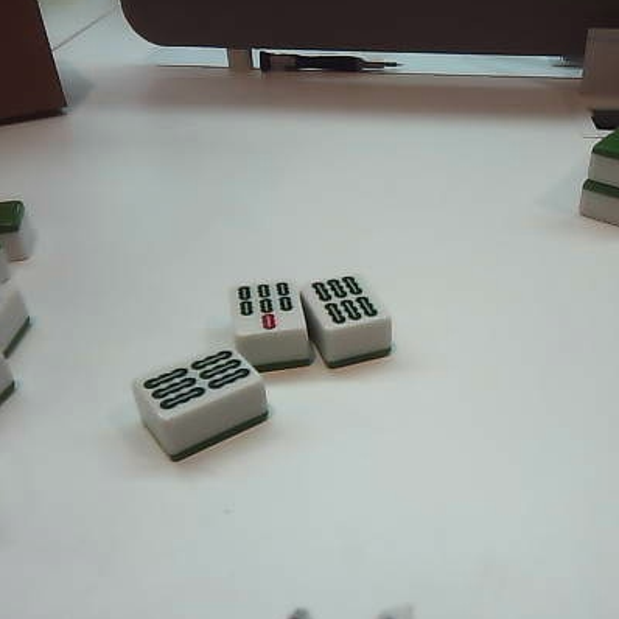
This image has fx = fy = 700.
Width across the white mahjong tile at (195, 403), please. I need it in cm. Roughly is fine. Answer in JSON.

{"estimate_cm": 5}

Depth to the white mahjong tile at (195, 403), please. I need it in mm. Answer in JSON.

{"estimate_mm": 276}

